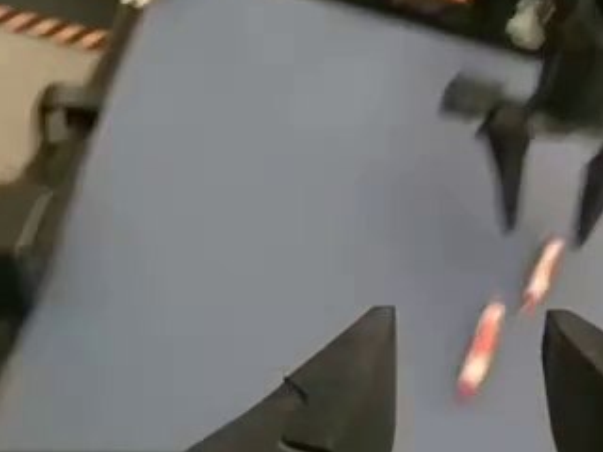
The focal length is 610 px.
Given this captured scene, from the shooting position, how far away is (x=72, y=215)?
15.29 inches

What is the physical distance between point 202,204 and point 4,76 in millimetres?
1286

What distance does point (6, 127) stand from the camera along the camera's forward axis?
141.2 cm

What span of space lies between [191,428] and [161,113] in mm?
245

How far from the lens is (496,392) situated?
0.364 m

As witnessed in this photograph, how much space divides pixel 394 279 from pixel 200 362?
0.140 m

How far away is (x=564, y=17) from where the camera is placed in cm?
37.7

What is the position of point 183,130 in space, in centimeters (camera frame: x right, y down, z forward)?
(-8.2, -6.9, 46.5)

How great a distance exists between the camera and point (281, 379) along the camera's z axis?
341mm

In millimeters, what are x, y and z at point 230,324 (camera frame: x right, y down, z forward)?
(-38, 56, 359)

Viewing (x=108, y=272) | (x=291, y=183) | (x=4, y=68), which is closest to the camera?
(x=108, y=272)

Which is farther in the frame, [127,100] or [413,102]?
[413,102]

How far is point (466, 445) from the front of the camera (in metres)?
0.335

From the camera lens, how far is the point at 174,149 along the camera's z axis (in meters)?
0.449

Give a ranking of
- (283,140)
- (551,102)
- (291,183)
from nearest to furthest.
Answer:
1. (551,102)
2. (291,183)
3. (283,140)

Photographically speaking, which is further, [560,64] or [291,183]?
[291,183]

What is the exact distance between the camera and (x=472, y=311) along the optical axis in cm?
40.5

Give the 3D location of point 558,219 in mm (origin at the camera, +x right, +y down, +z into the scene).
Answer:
(224, -6, 502)

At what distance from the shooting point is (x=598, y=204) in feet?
1.332

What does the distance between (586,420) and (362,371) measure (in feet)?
0.107

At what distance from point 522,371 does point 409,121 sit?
25.8cm

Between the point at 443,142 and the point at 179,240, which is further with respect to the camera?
the point at 443,142

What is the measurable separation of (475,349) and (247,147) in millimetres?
222
